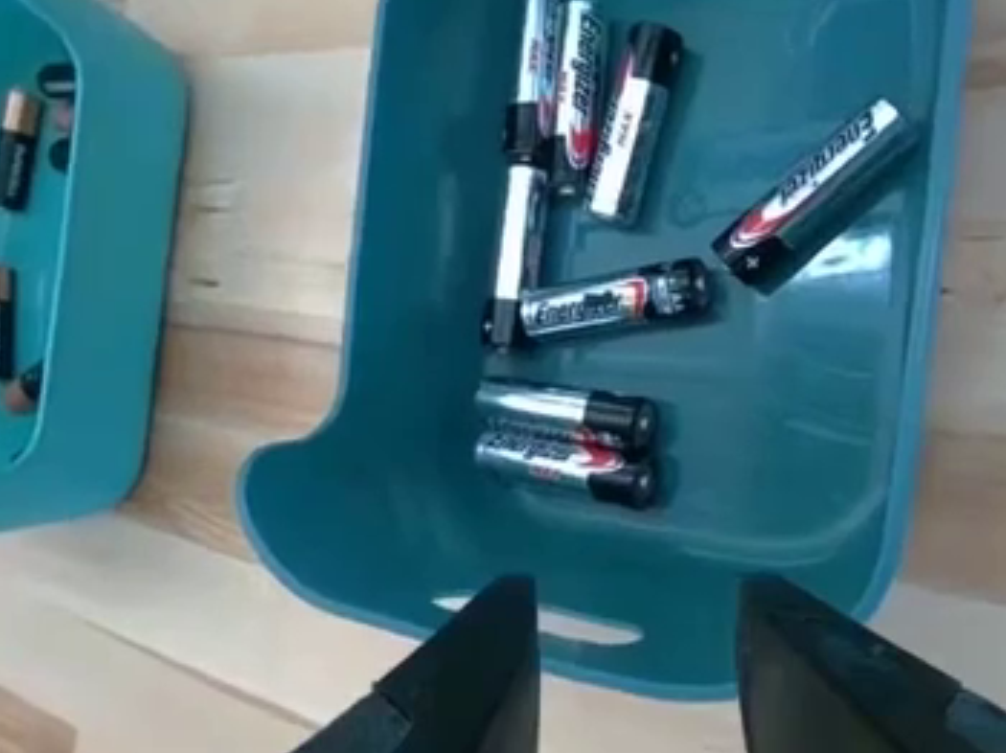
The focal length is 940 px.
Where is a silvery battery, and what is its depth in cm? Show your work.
Pixel: (582, 33)
Opposite edges: (571, 195), (585, 0)
Apparent size = √((585 − 571)² + (195 − 0)²) = 196 px
Real size ≈ 4.9 cm
Depth = focal length × real size / apparent size = 940 × 4.9 / 196 = 23.5 cm
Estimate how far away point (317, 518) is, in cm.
21.6
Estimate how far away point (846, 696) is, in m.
0.078
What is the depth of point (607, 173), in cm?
23.8
